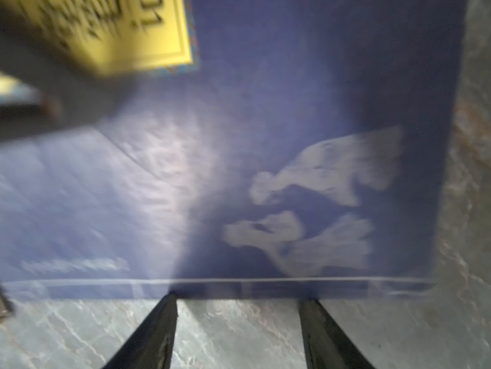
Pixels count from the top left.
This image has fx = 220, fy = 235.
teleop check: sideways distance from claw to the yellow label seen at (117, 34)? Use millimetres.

38 millimetres to the left or so.

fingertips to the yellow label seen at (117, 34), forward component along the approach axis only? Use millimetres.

Roughly 22 millimetres ahead of the tips.

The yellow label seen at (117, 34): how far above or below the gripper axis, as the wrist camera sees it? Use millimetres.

Roughly 97 millimetres up.

